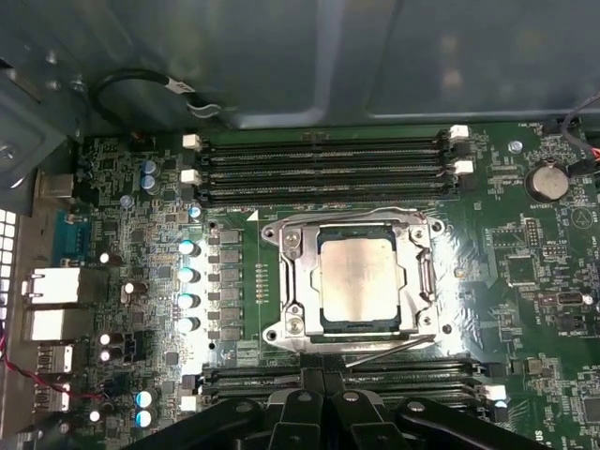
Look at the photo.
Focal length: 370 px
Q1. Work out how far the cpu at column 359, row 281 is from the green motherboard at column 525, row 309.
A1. 9.5 cm

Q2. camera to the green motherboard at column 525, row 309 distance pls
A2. 20.4 cm

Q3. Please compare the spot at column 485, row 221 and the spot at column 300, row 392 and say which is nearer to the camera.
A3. the spot at column 300, row 392

